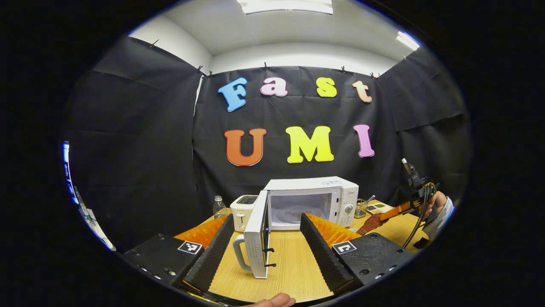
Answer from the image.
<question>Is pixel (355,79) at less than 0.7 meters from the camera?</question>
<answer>No</answer>
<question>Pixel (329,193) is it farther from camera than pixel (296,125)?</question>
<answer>No</answer>
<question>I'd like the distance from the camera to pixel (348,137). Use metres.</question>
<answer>0.896 meters</answer>
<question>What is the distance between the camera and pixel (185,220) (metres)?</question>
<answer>0.722 meters</answer>
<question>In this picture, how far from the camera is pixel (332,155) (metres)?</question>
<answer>0.907 meters</answer>
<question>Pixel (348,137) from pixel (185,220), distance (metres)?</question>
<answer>1.382 meters</answer>
